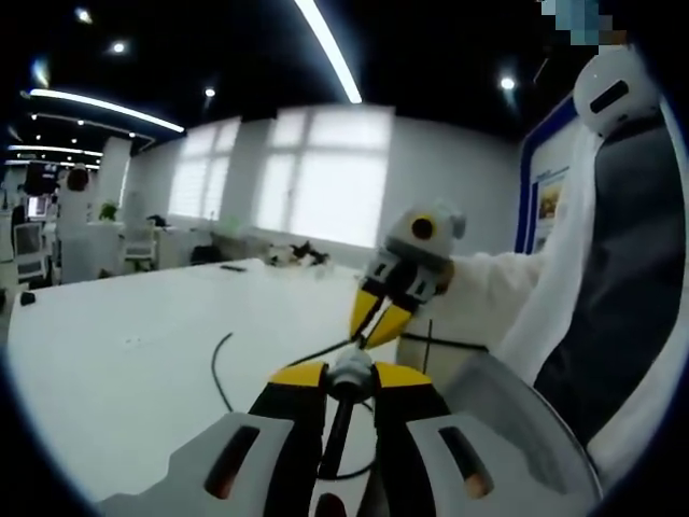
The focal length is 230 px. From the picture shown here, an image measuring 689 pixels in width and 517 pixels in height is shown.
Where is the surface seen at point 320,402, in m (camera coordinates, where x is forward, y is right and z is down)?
(0.073, -0.010, 0.053)

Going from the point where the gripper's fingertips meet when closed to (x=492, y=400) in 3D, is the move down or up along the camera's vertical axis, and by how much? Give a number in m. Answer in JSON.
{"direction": "down", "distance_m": 0.103}

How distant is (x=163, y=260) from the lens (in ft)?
7.70

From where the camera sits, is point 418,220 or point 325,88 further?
point 325,88

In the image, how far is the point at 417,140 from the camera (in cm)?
221.0

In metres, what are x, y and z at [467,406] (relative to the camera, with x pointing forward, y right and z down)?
(0.216, 0.154, 0.187)

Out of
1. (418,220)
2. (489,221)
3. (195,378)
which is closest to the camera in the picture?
(418,220)

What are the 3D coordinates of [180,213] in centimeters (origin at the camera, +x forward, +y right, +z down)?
(309.8, -288.1, -80.1)

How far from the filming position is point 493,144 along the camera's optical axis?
6.453 ft

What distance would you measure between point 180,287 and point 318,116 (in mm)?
2568

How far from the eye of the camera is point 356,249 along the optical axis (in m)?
2.49

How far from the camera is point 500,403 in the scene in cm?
17.2

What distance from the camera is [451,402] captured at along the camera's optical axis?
9.56 inches

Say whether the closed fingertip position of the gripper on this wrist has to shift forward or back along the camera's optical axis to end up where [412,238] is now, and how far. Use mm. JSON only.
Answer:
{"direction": "forward", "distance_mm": 129}

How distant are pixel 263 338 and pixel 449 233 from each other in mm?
579

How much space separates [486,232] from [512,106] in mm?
1607

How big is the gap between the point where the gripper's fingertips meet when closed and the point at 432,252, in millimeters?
168

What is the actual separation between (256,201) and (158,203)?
2.61 m

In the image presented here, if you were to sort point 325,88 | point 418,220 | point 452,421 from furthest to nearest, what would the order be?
point 325,88, point 418,220, point 452,421

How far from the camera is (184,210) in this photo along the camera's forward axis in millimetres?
3065

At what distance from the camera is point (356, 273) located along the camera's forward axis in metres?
1.96

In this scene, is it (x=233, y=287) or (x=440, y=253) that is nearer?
(x=440, y=253)

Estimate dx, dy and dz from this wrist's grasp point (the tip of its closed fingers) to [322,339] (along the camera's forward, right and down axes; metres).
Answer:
(0.565, -0.082, 0.191)

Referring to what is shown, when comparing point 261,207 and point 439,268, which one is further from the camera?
point 261,207

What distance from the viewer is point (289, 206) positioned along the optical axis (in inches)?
103.68

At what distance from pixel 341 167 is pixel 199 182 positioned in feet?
7.81

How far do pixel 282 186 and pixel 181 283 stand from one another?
2063 millimetres
